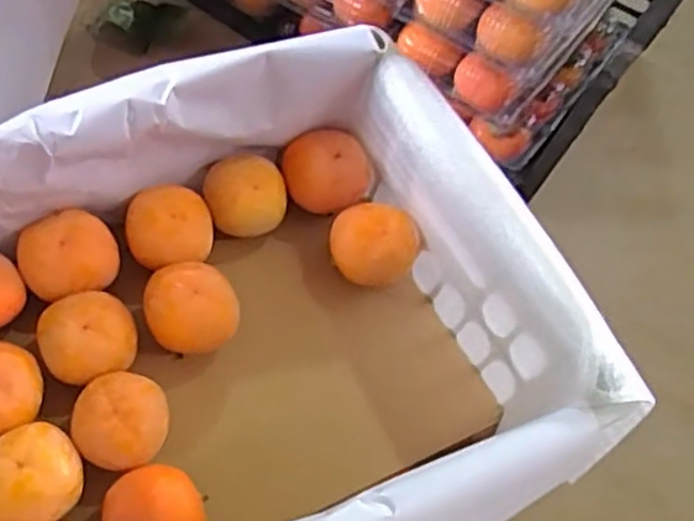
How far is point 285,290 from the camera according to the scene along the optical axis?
515mm

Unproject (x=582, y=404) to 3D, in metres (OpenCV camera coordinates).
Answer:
(0.118, 0.075, 0.397)

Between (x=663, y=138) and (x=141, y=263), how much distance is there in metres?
0.598

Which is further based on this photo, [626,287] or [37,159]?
[626,287]

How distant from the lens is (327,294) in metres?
0.518

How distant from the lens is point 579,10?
0.624 meters

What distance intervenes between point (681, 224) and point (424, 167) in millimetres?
417

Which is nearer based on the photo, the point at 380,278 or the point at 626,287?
the point at 380,278

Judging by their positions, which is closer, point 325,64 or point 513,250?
point 513,250

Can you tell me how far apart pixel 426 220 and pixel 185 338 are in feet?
0.588

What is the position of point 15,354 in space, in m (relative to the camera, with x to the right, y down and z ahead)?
(-0.201, 0.057, 0.411)

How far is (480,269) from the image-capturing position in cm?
47.1

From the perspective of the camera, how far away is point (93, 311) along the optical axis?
1.412 ft

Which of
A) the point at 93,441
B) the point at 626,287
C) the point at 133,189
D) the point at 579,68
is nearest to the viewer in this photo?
the point at 93,441

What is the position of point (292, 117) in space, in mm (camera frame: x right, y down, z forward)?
(-40, -96, 500)

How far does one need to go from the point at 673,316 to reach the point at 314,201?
377 millimetres

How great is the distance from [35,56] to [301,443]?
0.433 m

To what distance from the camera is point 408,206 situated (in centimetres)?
52.7

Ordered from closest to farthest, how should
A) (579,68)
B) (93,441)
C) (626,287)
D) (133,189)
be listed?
(93,441) < (133,189) < (626,287) < (579,68)

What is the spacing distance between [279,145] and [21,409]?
0.254m

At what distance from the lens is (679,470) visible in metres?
0.651

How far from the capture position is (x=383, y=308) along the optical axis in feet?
1.698

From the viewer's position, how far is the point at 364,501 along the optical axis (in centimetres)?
34.7
